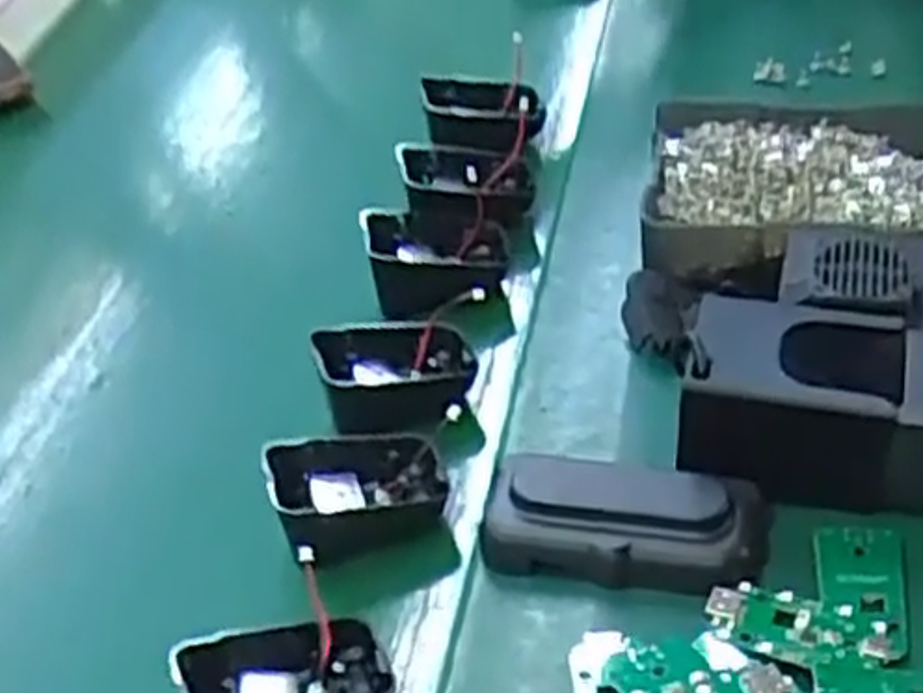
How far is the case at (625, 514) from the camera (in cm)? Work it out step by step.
Opposite edges: (484, 509), (768, 544)
Real size ≈ 11.0 cm
Size in the image = √((768 - 484)² + (544 - 509)²) = 286 px
Focal length ≈ 1210 px
Distance from the camera = focal length · real size / size in the image = 1210 · 11.0 / 286 = 46.5 cm
